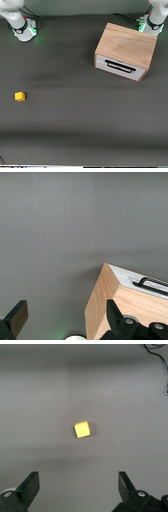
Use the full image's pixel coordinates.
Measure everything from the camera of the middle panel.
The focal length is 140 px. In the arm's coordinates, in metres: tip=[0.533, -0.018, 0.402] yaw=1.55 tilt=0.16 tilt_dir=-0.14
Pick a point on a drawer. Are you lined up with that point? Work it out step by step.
Drawer: pixel (148, 284)
Where the gripper would land: (75, 248)
Error right in the image: about 0.245 m
Error up in the image: about -0.100 m
Image right, in the arm's axes = (cos(yaw), sin(yaw)) = (cos(1.55), sin(1.55)) = (0.021, 1.000)
Image up, in the arm's axes = (-sin(yaw), cos(yaw)) = (-1.000, 0.021)
Move = error right * image right + error up * image up = 0.245 * (0.021, 1.000) + (-0.100) * (-1.000, 0.021) = (0.105, 0.243) m
New position = tip + move = (0.533, -0.018) + (0.105, 0.243) = (0.638, 0.225) m
Length of the move = sqrt(0.105^2 + 0.243^2) = 0.265 m
Lined up (within 0.02 m)? 0.265 >= 0.02, so no
